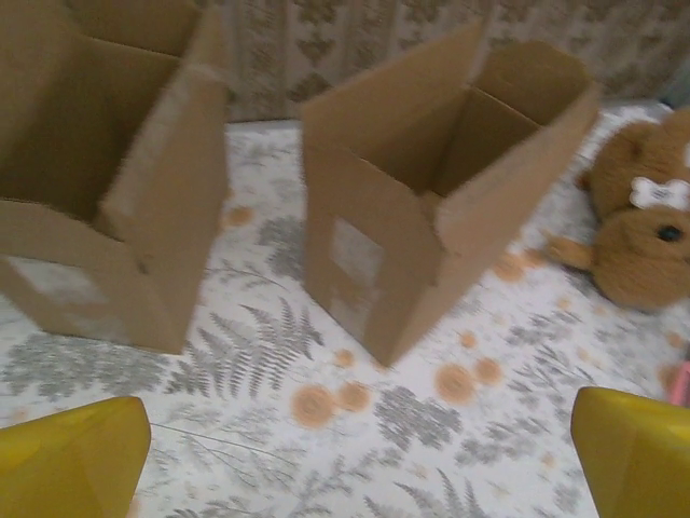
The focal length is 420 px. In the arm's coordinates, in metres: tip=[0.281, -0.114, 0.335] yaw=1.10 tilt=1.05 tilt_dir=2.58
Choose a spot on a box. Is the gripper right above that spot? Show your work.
Box: at (429, 162)
Going straight down, the gripper lands at: (296, 507)
Gap right in the image ≈ 0.132 m
Gap up in the image ≈ 0.351 m
Image right, in the arm's axes = (cos(yaw), sin(yaw)) = (cos(1.10), sin(1.10)) = (0.454, 0.891)
Image up, in the arm's axes = (-sin(yaw), cos(yaw)) = (-0.891, 0.454)
Move = gap right × image right + gap up × image up = 0.132 × (0.454, 0.891) + 0.351 × (-0.891, 0.454) = (-0.253, 0.277) m
New position = tip + move = (0.281, -0.114) + (-0.253, 0.277) = (0.028, 0.163) m
Distance to move = √((-0.253)² + 0.277²) = 0.375 m
Lined up (within 0.02 m)? 0.375 ≥ 0.02, so no
